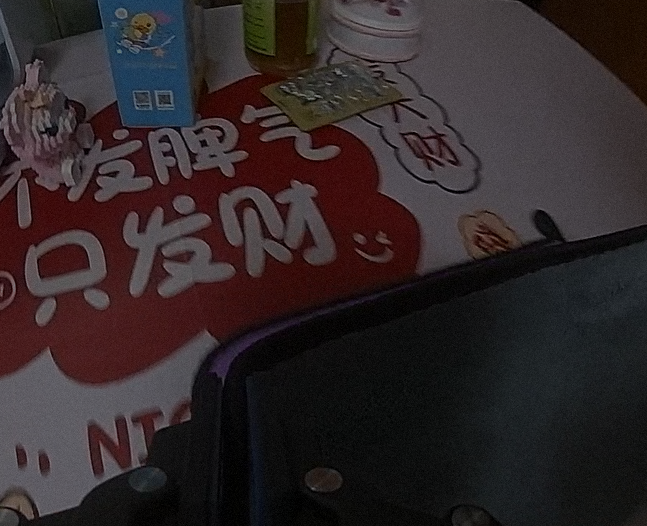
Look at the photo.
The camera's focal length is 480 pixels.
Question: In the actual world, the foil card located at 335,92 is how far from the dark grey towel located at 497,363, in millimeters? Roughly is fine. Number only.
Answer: 316

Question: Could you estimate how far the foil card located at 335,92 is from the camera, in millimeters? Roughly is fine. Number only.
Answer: 413

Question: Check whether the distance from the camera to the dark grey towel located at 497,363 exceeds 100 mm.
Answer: Yes.

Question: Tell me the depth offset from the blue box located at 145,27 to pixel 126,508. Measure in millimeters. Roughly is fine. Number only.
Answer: -235

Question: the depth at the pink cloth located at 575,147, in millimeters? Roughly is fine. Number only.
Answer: 434

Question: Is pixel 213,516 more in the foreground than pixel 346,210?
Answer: Yes.

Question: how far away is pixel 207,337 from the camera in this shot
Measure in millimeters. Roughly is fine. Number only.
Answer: 270

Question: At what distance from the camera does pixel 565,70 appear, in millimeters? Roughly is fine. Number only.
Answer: 538

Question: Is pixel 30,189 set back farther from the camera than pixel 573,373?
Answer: Yes.

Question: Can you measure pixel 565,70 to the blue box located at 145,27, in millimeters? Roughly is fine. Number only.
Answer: 521

